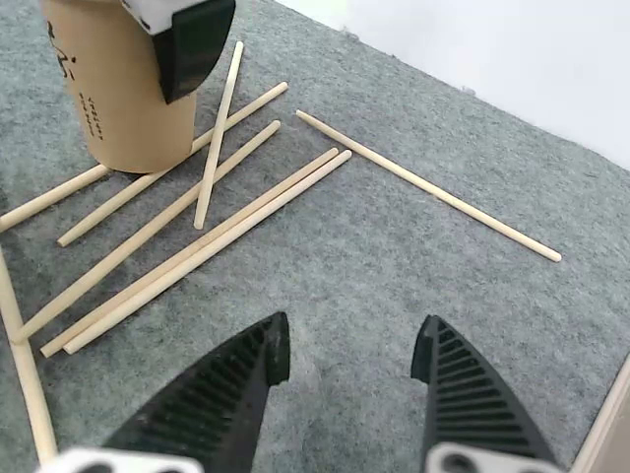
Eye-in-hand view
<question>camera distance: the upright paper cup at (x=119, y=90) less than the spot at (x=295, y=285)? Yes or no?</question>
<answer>yes</answer>
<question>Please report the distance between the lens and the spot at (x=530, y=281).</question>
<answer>~27.2 cm</answer>
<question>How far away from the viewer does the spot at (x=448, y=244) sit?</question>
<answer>~27.4 cm</answer>
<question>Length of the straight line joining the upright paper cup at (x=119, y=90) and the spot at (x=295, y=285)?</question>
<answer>~12.3 cm</answer>
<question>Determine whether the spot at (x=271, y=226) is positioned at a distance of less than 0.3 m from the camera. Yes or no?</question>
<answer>yes</answer>
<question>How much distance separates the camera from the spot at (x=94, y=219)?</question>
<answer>~22.1 cm</answer>
